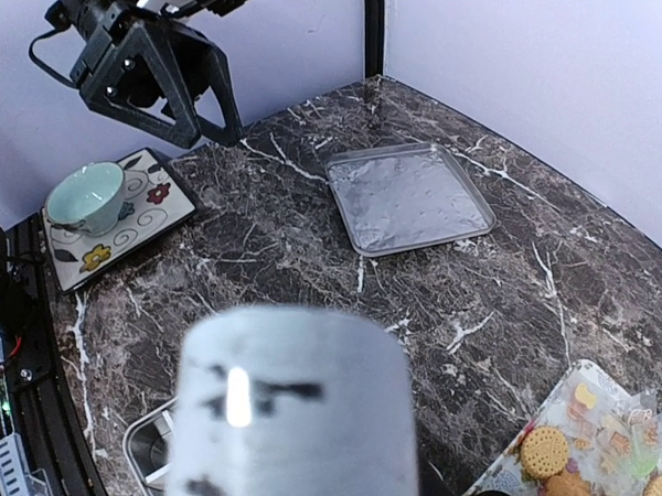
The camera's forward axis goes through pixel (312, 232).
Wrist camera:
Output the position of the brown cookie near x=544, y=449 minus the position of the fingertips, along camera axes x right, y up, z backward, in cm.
(19.8, -13.4, -15.0)
